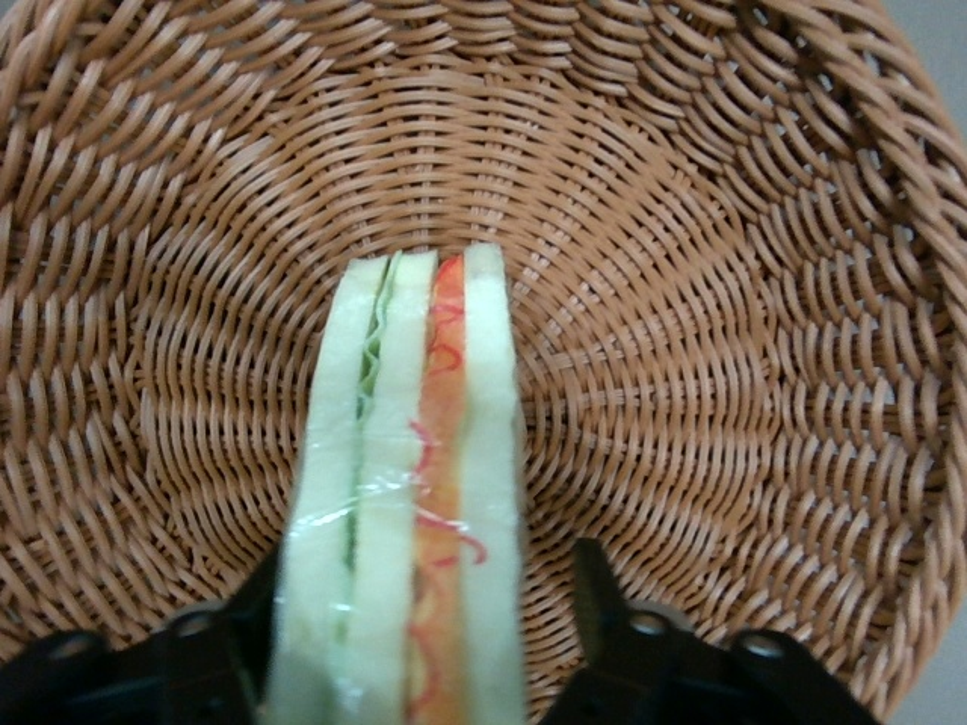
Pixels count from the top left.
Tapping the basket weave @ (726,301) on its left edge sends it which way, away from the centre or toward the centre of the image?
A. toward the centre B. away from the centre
B. away from the centre
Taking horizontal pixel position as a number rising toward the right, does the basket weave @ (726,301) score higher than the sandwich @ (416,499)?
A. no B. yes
B. yes
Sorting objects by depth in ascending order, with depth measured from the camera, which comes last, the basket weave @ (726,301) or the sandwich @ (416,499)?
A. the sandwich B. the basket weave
B. the basket weave
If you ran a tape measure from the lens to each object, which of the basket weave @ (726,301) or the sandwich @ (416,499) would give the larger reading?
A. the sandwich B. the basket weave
B. the basket weave
